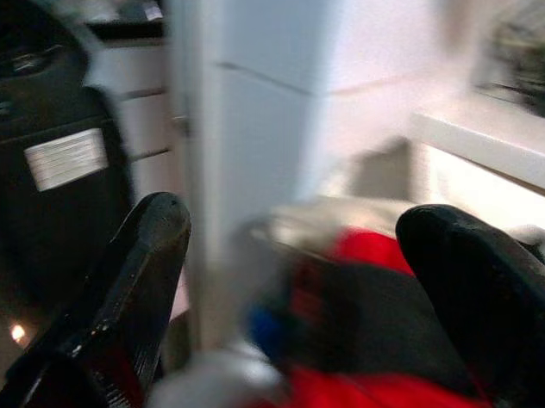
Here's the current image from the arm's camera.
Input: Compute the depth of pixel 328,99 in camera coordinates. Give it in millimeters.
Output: 265 mm
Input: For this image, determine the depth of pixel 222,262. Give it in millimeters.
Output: 458 mm
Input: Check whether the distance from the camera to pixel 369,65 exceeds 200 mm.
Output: yes
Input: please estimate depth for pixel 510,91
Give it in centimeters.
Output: 54.1 cm
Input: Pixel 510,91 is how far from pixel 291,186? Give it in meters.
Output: 0.443 m
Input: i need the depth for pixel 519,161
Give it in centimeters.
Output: 38.2 cm
